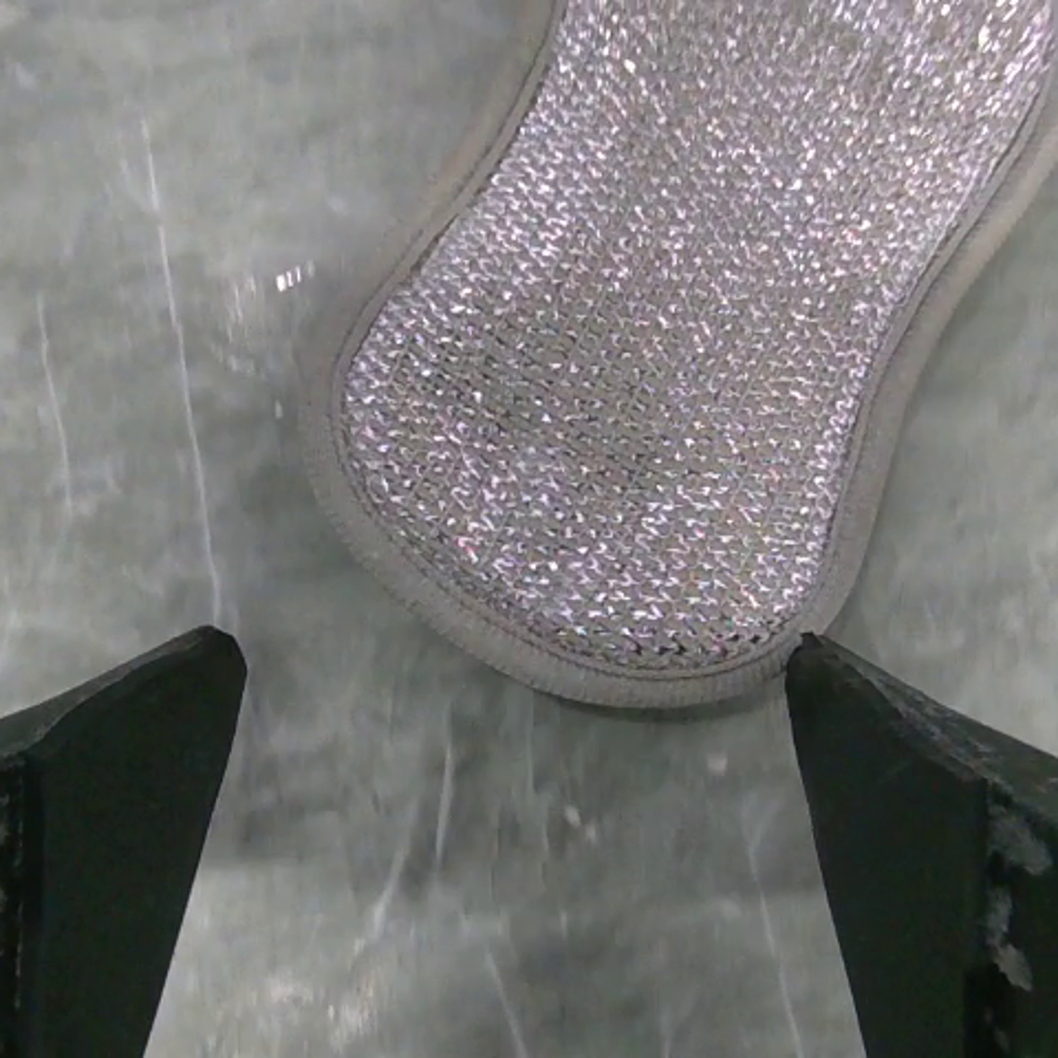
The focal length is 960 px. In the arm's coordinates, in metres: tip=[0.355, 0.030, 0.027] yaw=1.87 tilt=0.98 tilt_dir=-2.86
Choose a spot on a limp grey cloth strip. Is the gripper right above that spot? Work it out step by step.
Limp grey cloth strip: at (618, 353)
Going straight down, the gripper lands at: (509, 646)
Error right in the picture ≈ 0.016 m
Error up in the picture ≈ 0.046 m
Picture right, in the arm's axes = (cos(yaw), sin(yaw)) = (cos(1.87), sin(1.87)) = (-0.295, 0.956)
Picture up, in the arm's axes = (-sin(yaw), cos(yaw)) = (-0.956, -0.295)
Move = error right * picture right + error up * picture up = 0.016 * (-0.295, 0.956) + 0.046 * (-0.956, -0.295) = (-0.049, 0.002) m
Target = tip + move = (0.355, 0.030) + (-0.049, 0.002) = (0.306, 0.032) m
Distance to move = sqrt((-0.049)^2 + 0.002^2) = 0.049 m
Lined up (within 0.02 m)? 0.049 >= 0.02, so no
